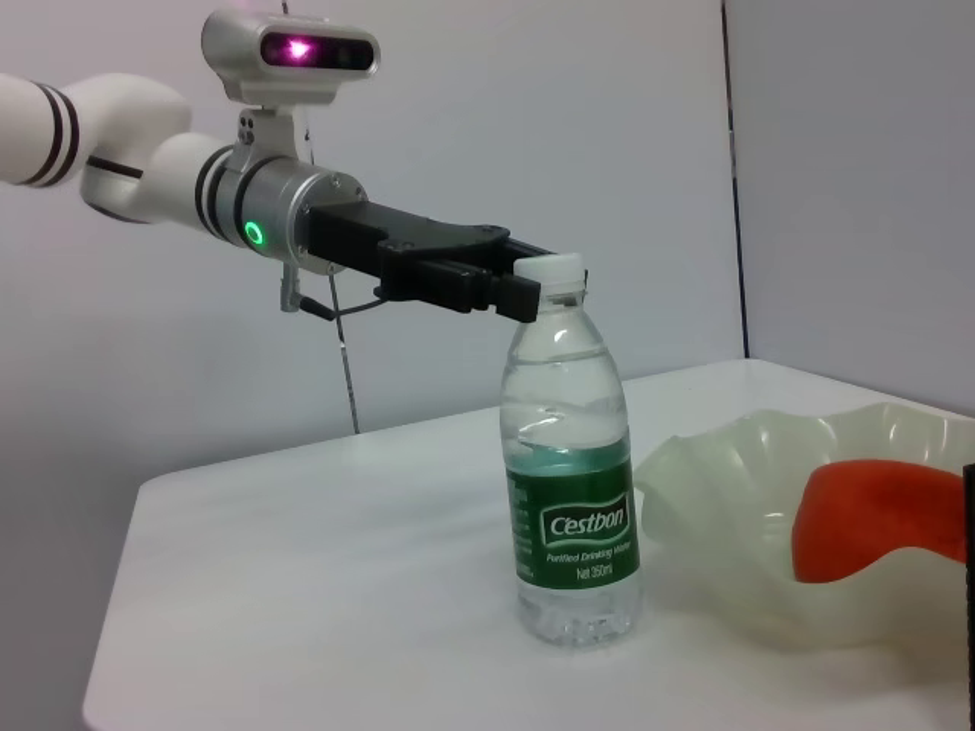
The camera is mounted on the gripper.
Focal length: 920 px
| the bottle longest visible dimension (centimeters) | 17.8 |
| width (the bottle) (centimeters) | 5.6 |
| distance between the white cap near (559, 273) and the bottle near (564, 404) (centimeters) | 5.8 |
